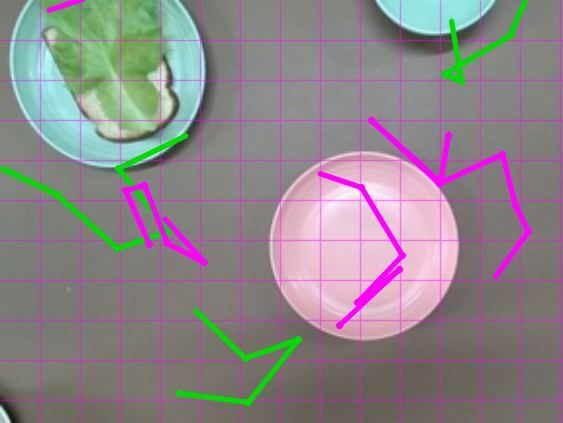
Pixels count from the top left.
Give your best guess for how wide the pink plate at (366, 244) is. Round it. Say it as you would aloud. twenty centimetres
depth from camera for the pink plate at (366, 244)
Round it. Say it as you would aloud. fifty-nine centimetres
